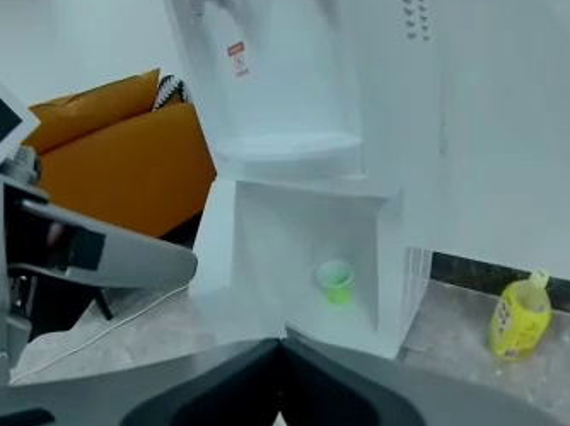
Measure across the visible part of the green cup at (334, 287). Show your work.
True size ≈ 9.3 cm
Edge pixels: (334, 259), (334, 304)
Size in pixels = 304 - 259 = 45 px
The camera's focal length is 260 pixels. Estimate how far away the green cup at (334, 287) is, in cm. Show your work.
Distance from the camera = focal length * true size / size in pixels = 260 * 9.3 / 45 = 53.7 cm
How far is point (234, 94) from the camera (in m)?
0.348
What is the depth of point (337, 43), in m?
0.220
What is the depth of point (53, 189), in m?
0.569
